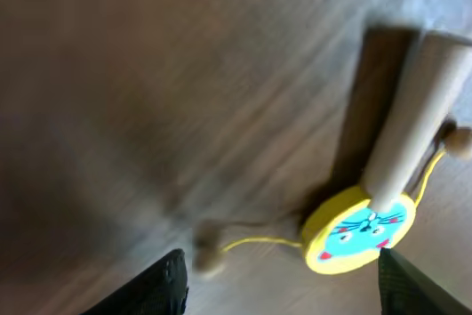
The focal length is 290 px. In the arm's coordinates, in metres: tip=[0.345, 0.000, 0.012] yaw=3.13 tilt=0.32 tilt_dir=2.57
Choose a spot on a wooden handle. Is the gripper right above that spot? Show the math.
Wooden handle: at (444, 54)
Going straight down, the gripper lands at: (260, 220)
Error right in the image: about 0.047 m
Error up in the image: about 0.063 m
Image right, in the arm's axes = (cos(yaw), sin(yaw)) = (cos(3.13), sin(3.13)) = (-1.000, 0.012)
Image up, in the arm's axes = (-sin(yaw), cos(yaw)) = (-0.012, -1.000)
Move = error right * image right + error up * image up = 0.047 * (-1.000, 0.012) + 0.063 * (-0.012, -1.000) = (-0.048, -0.062) m
Goal = tip + move = (0.345, 0.000) + (-0.048, -0.062) = (0.297, -0.062) m
Length of the move = sqrt((-0.048)^2 + (-0.062)^2) = 0.078 m
Lined up (within 0.02 m)? 0.078 >= 0.02, so no
